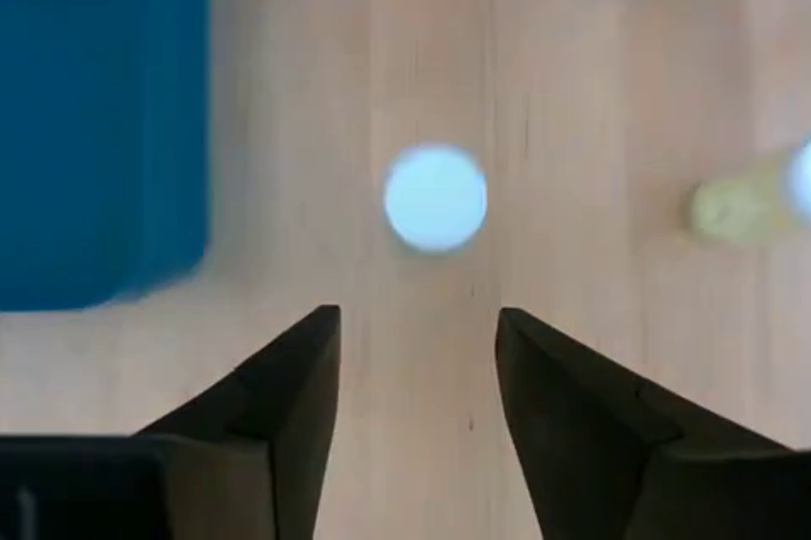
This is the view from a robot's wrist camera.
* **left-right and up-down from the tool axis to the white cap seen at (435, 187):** Right by 0.6 centimetres, then up by 2.0 centimetres
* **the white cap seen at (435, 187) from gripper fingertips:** 4.5 centimetres
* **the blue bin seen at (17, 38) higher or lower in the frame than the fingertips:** Higher
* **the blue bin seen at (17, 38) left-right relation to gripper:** Left
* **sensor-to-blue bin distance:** 21.4 centimetres
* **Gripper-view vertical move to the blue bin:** Up
